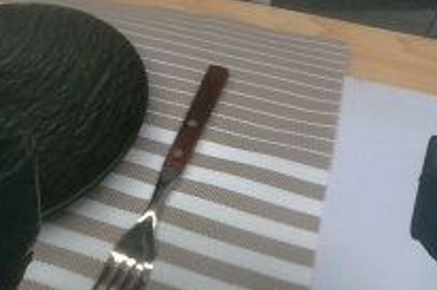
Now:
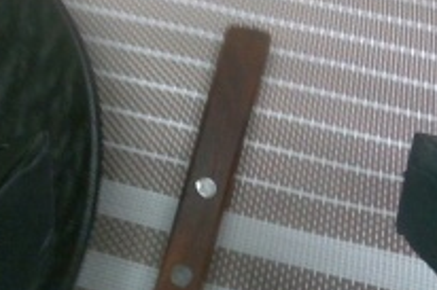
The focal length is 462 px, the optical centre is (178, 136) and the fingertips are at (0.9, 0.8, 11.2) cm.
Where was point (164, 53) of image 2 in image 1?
[177, 77]
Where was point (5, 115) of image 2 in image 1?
[104, 90]
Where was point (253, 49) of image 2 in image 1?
[220, 75]
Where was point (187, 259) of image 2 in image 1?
[180, 149]
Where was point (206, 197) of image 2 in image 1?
[192, 127]
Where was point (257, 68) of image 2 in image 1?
[221, 82]
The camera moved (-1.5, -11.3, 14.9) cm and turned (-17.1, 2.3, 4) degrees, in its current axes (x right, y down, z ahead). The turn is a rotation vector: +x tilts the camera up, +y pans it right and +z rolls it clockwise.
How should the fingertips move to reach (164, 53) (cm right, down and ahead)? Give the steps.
Same point in image 1: (177, 77)
Lens distortion: small
Without the rotation = (177, 77) rotated by (17.1, -2.3, -4) degrees = (148, -72)
Parallax in y = -72 - 53 = -125 px
Pixels from centre = -72 - 136 = -208 px
Depth = (focal length × move down - pixels from centre × move ahead) / parallax = (462 × (-11.3) - (-208) × 14.9) / (-125) = (-5220.6 - (-3099.2)) / (-125) = -2121.4 / (-125) = 17.0 cm
Right of the camera = (x - centre x) × depth / focal length = (164 - 178) × 17.0 / 462 = -0.5 cm
Down from the camera = (y - centre y) × depth / focal length = (53 - 136) × 17.0 / 462 = -3.1 cm
Offset = (right, down, depth) - fingertips = (-0.5, -3.1, 17.0) - (0.9, 0.8, 11.2) = (-1.4, -3.9, 5.8) cm
Between the fingers? no
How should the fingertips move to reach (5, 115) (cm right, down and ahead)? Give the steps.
Same point in image 1: (104, 90)
Lens distortion: small
Without the rotation = (104, 90) rotated by (17.1, -2.3, -4) degrees = (70, -52)
Parallax in y = -52 - 115 = -167 px
Pixels from centre = -52 - 136 = -188 px
Depth = (focal length × move down - pixels from centre × move ahead) / parallax = (462 × (-11.3) - (-188) × 14.9) / (-167) = (-5220.6 - (-2801.2)) / (-167) = -2419.4 / (-167) = 14.5 cm
Right of the camera = (x - centre x) × depth / focal length = (5 - 178) × 14.5 / 462 = -5.4 cm
Down from the camera = (y - centre y) × depth / focal length = (115 - 136) × 14.5 / 462 = -0.7 cm
Offset = (right, down, depth) - fingertips = (-5.4, -0.7, 14.5) - (0.9, 0.8, 11.2) = (-6.3, -1.5, 3.3) cm
Between the fingers? no
